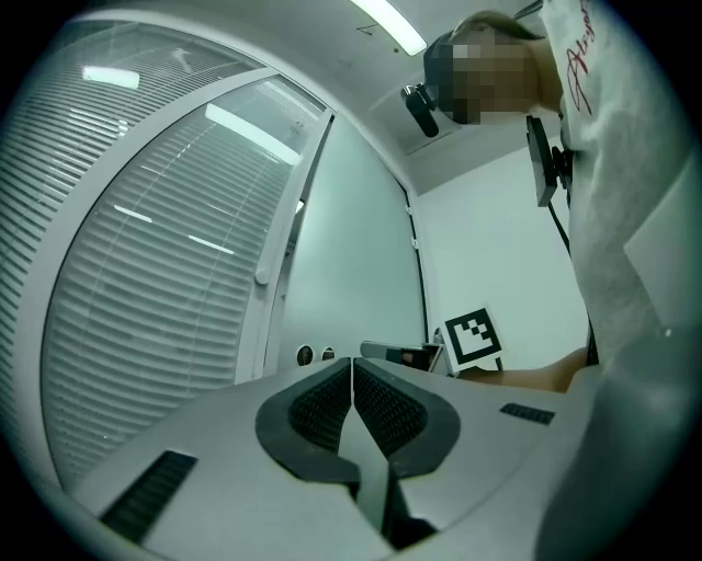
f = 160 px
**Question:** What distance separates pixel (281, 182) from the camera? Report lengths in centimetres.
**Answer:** Roughly 42.6 cm

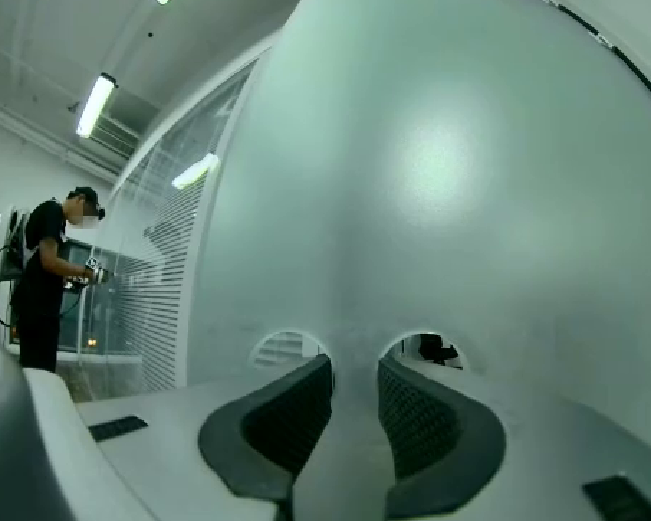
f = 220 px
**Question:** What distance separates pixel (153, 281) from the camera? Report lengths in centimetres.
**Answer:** Roughly 77.7 cm

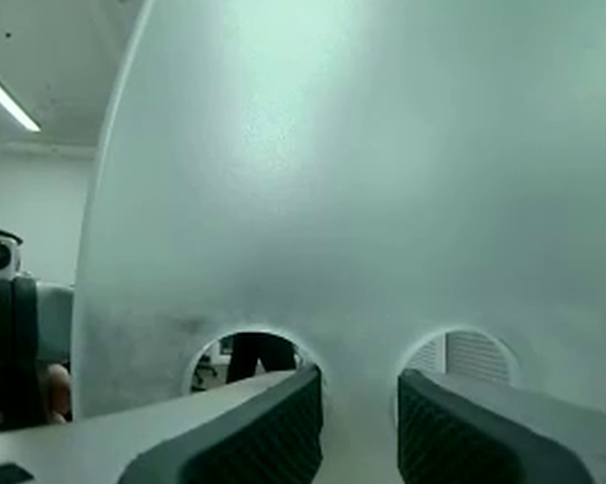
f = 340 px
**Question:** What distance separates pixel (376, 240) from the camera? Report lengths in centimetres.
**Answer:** Roughly 11.6 cm

